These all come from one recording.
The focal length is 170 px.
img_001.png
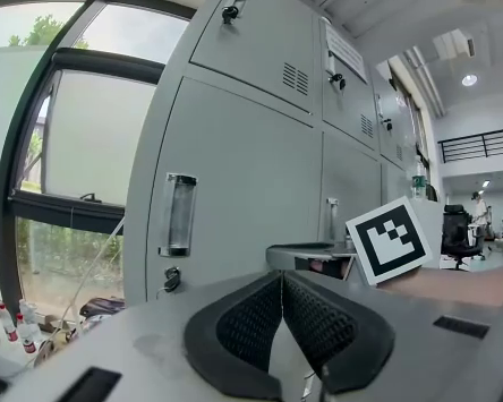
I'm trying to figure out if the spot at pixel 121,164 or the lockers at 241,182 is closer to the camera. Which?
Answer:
the lockers at 241,182
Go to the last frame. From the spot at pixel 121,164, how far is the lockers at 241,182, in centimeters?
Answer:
around 88.6 cm
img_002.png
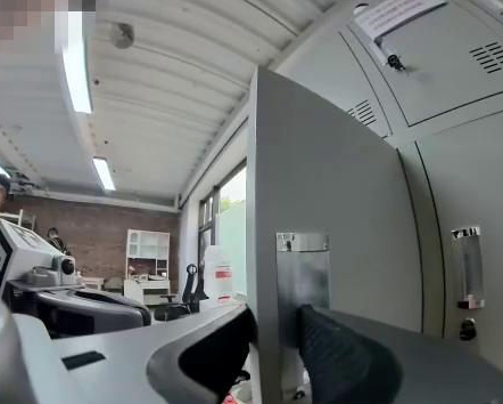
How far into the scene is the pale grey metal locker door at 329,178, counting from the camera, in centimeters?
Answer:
around 11.6 cm
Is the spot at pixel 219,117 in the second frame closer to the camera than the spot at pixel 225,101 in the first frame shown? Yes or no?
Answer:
no
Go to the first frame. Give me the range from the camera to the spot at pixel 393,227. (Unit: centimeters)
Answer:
around 12.1 cm
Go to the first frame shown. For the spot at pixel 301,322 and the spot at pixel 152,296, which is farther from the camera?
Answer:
the spot at pixel 152,296
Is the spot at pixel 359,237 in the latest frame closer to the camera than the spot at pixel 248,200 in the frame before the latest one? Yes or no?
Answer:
yes
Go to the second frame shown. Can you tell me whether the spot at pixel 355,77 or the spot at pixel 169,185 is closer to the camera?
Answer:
the spot at pixel 355,77
